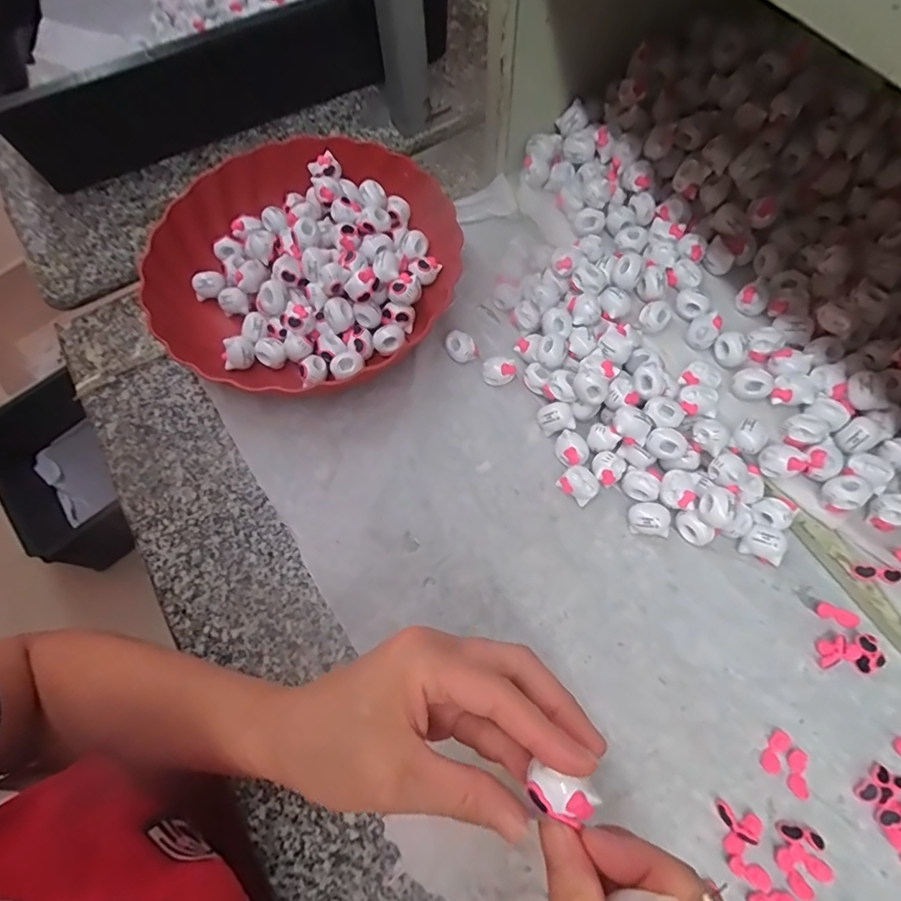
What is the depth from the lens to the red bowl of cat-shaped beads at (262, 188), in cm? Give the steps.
Edges: (139, 265), (462, 265)
True span across the line of sight ≈ 26.8 cm
Apparent span = 462 - 139 = 323 px
Focal length ≈ 510 px
Depth = focal length * true span / apparent span = 510 * 26.8 / 323 = 42.3 cm
